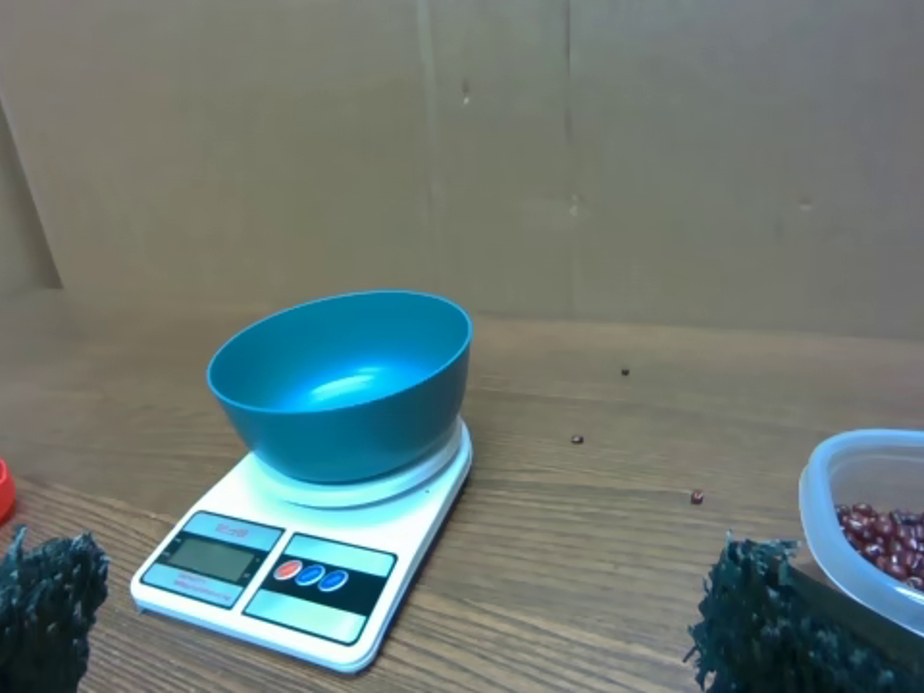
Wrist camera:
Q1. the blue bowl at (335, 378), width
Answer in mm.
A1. 138 mm, roughly.

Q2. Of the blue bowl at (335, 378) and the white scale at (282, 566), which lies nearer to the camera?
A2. It looks like the white scale is nearer.

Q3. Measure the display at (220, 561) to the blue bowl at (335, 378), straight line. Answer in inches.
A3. I get 6.4 in.

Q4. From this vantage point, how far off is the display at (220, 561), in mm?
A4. I'd say 355 mm.

